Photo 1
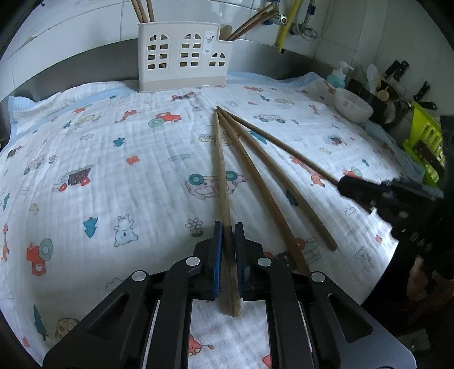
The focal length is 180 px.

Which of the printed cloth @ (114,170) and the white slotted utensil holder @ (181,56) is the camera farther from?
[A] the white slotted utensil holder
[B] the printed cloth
A
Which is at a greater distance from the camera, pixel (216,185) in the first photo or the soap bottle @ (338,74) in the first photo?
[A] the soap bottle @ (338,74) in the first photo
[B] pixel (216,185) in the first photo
A
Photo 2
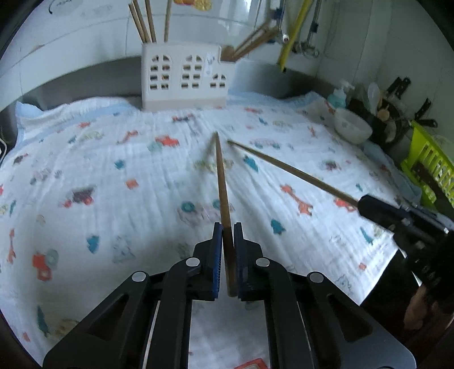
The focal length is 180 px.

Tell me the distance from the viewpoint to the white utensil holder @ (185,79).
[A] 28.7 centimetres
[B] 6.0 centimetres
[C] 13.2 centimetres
A
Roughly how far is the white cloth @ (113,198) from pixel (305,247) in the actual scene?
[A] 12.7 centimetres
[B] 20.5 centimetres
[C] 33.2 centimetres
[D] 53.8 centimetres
B
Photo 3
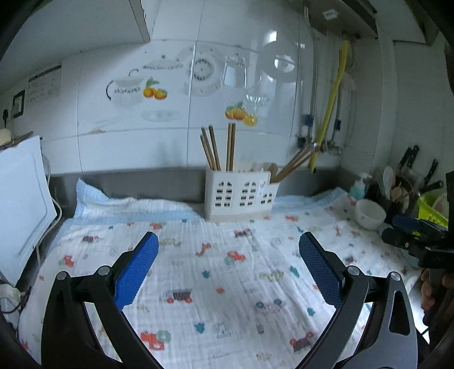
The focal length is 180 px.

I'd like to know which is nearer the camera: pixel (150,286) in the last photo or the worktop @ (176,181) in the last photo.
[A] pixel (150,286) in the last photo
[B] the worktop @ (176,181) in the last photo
A
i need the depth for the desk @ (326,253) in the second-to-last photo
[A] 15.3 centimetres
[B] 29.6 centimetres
A
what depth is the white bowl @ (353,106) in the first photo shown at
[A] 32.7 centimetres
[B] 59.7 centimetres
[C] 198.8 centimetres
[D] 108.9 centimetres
A
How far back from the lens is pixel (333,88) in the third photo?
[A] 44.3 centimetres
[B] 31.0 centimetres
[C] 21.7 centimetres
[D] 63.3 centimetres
A
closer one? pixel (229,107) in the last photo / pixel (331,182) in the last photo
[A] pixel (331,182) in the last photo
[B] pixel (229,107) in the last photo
B
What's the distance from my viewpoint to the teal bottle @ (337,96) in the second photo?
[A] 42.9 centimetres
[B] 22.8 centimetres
A
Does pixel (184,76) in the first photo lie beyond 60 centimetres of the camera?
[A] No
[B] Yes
A
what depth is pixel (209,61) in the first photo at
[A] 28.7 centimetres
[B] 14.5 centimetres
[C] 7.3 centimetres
A
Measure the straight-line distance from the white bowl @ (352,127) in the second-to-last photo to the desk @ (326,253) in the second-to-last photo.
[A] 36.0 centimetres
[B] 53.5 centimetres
A
